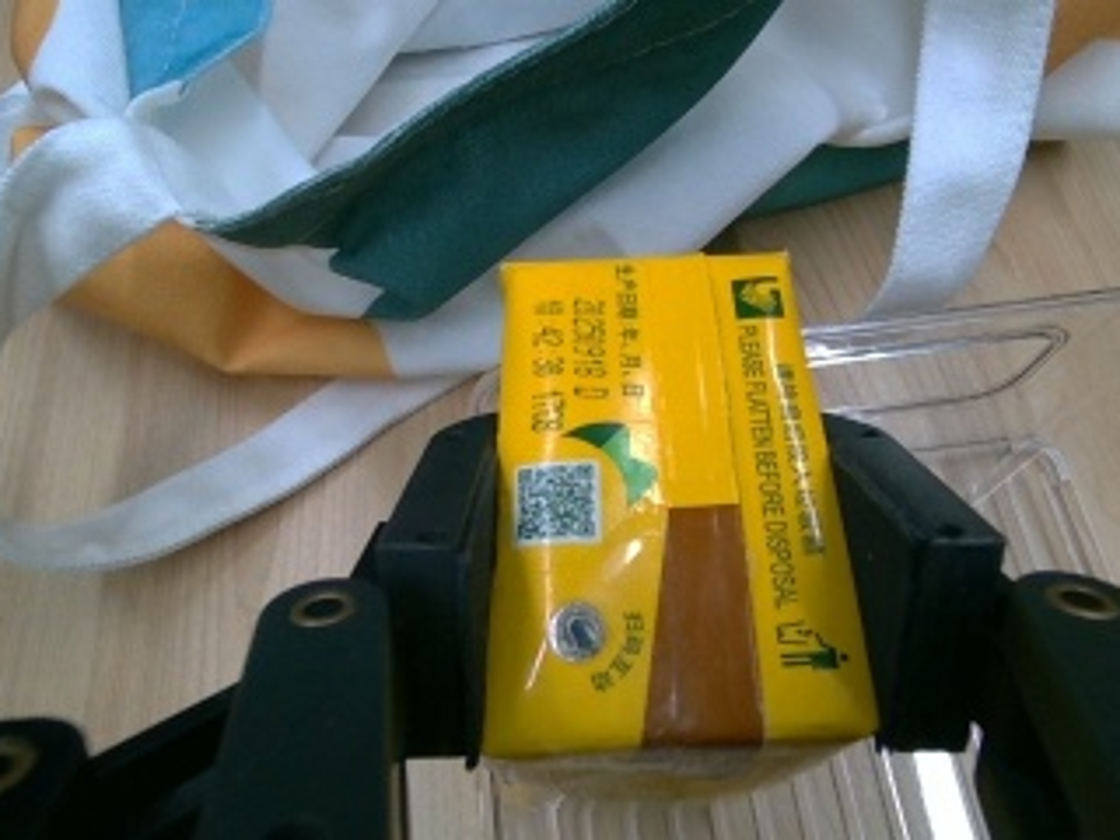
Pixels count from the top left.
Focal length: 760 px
Q: how wide would u say the yellow box near (677, 642) is
A: 3.6 cm
Q: Compare the depth of the strap near (981, 54) and the yellow box near (677, 642); which is closer to the camera?
A: the yellow box
